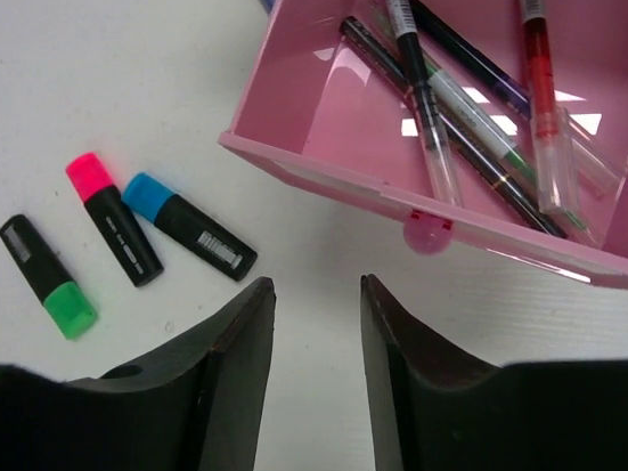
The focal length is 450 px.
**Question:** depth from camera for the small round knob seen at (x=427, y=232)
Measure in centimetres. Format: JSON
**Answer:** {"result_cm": 16.0}

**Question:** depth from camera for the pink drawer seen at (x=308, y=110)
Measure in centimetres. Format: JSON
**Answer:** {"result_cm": 20.4}

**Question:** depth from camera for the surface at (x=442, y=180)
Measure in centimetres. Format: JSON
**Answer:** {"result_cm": 17.9}

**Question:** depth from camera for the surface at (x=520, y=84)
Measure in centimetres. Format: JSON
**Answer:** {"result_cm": 18.4}

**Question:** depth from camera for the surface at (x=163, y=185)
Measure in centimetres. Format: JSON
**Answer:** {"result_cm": 32.1}

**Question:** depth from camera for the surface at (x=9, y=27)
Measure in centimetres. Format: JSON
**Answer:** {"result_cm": 37.8}

